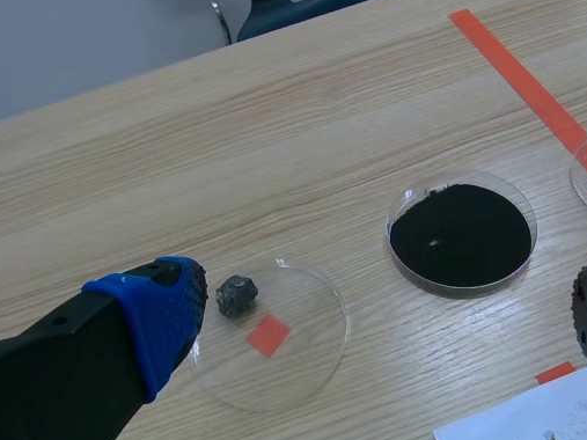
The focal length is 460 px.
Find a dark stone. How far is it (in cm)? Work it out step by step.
Pixel: (237, 293)
Opposite edges: (218, 309), (255, 284)
Apparent span = √((255 − 218)² + (309 − 284)²) = 45 px
Real span ≈ 2.6 cm
Depth = focal length × real span ÷ apparent span = 460 × 2.6 ÷ 45 = 26.6 cm
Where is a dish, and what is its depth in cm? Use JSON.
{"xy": [316, 322], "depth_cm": 26.2}
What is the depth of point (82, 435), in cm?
7.6
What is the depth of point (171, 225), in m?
0.315
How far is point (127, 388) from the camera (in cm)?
8.8
